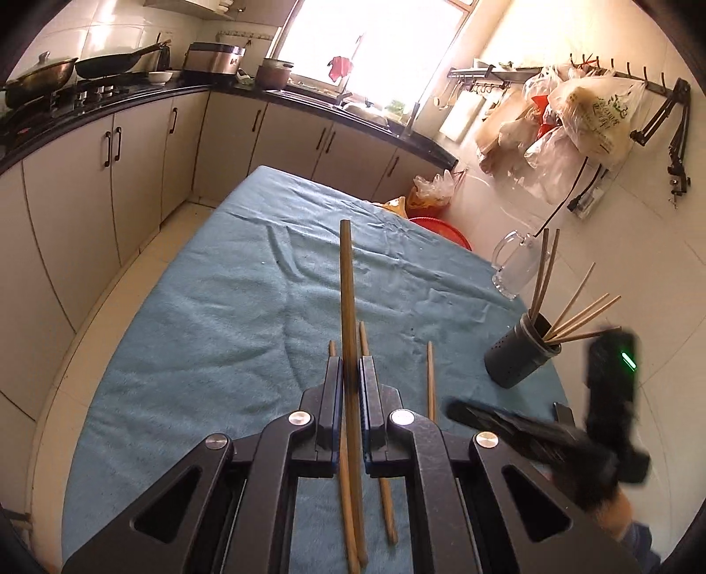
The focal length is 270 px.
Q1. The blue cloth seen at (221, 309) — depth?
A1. 24.9 cm

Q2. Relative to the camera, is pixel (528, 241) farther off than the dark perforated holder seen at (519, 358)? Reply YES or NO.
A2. YES

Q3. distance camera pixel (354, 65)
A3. 127.8 cm

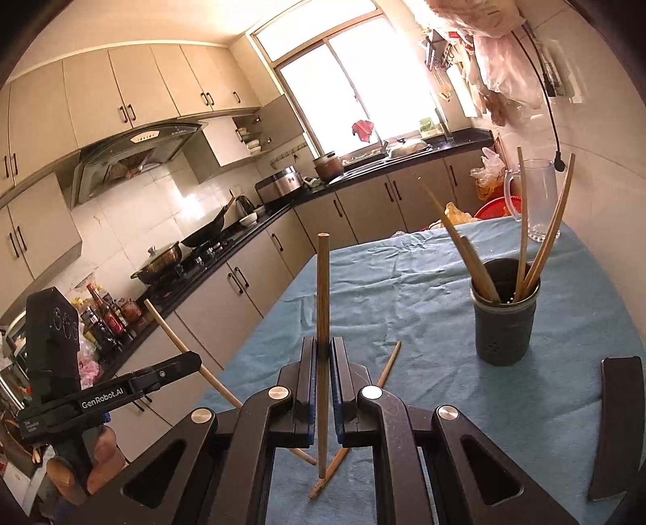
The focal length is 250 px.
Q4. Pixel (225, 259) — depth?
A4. 121.4 cm

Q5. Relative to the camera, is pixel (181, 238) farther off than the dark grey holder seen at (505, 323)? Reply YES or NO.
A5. YES

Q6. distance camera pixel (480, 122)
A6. 105.7 cm

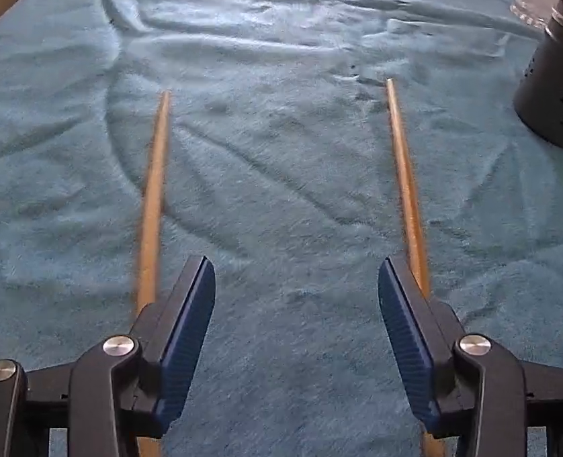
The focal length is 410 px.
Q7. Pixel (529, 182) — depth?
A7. 22.7 cm

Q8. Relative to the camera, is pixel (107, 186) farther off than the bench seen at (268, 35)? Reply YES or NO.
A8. NO

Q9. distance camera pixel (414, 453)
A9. 12.7 cm

